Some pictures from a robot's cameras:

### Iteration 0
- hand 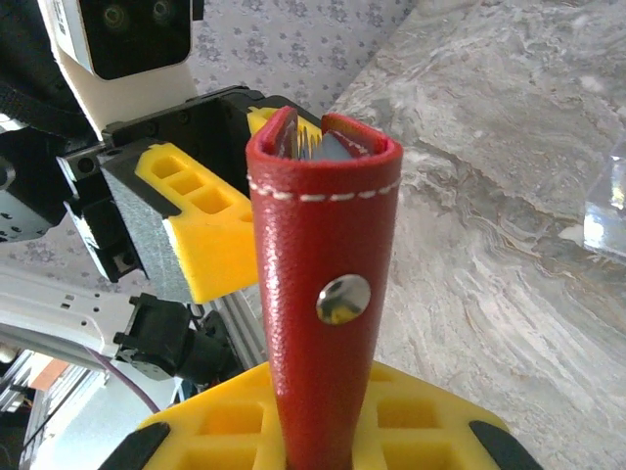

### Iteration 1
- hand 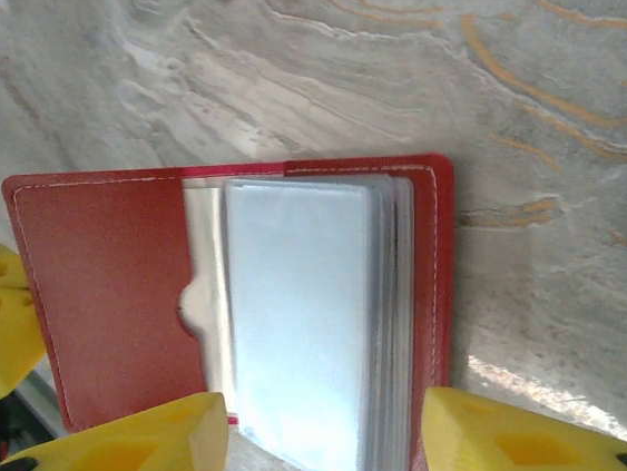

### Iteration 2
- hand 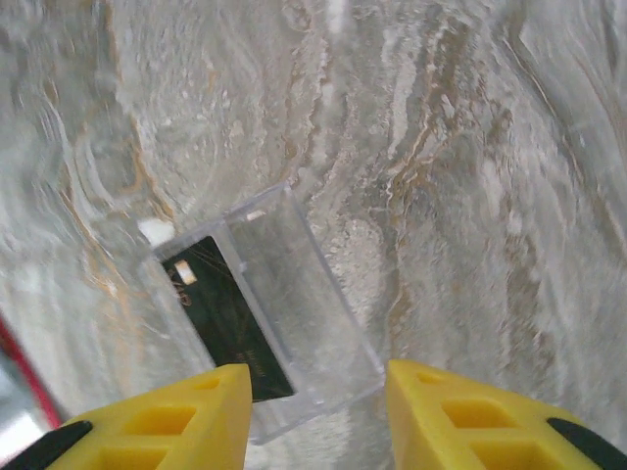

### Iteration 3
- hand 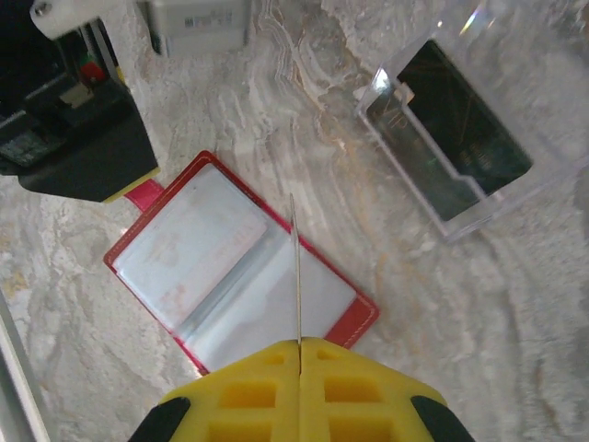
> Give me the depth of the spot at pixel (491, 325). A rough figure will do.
21 centimeters
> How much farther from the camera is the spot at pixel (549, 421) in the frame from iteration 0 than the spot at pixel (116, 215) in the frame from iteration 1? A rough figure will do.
11 centimeters
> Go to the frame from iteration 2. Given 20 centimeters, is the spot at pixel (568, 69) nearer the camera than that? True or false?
False
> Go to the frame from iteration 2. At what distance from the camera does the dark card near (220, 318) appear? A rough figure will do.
18 centimeters
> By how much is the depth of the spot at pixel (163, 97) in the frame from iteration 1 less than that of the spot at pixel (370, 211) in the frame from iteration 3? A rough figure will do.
4 centimeters
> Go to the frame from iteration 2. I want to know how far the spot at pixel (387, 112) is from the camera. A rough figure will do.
25 centimeters
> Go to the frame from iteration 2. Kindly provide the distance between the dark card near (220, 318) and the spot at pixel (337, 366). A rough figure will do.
9 centimeters
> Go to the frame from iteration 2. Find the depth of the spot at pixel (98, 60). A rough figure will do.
21 centimeters
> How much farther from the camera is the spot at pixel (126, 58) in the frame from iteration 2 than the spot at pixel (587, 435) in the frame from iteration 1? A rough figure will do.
15 centimeters
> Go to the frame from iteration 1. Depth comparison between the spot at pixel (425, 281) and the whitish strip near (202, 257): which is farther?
The whitish strip near (202, 257)
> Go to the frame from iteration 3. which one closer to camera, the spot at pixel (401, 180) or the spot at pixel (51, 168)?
The spot at pixel (51, 168)
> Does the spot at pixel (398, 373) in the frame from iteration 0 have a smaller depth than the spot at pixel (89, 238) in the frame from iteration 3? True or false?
True
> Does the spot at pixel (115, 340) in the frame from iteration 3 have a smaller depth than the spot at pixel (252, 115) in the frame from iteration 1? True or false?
False
